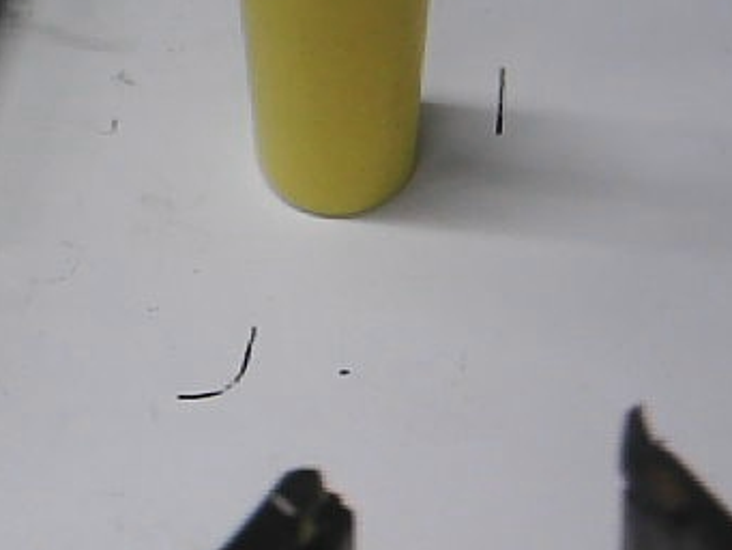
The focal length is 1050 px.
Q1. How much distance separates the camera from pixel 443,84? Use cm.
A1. Around 44.7 cm.

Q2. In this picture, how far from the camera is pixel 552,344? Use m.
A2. Around 0.381 m.

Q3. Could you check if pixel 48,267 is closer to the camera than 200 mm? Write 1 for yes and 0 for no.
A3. 0

